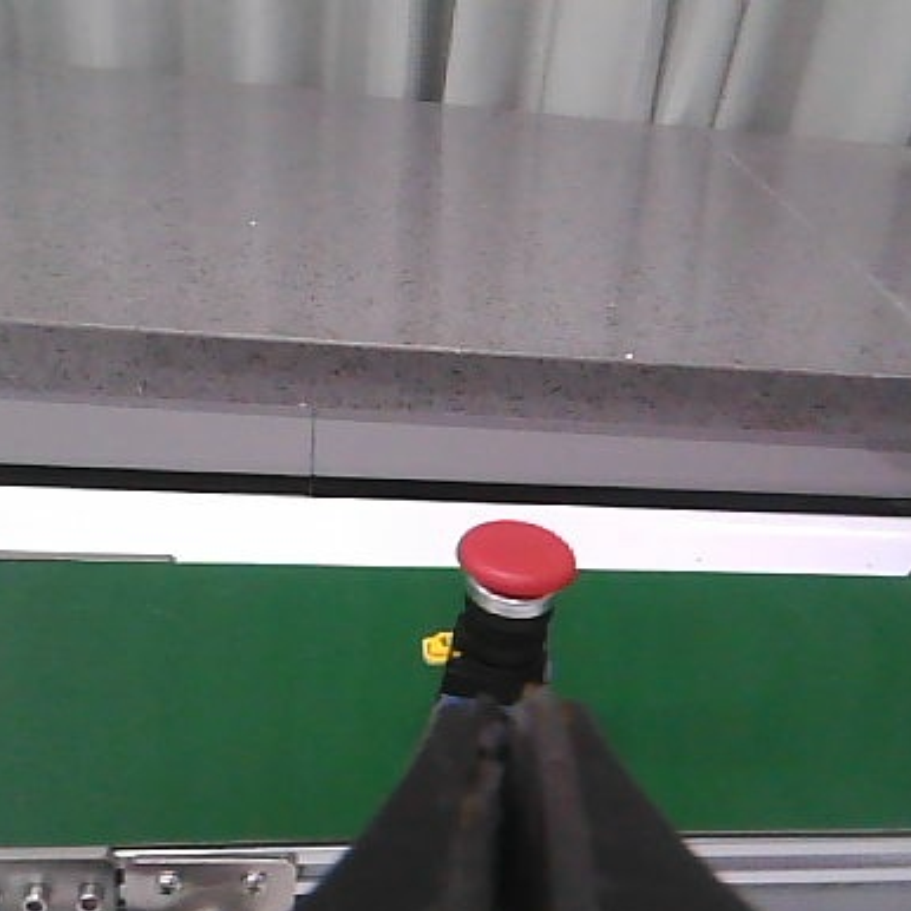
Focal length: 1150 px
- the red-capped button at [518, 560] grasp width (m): 0.037
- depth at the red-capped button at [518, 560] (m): 0.361
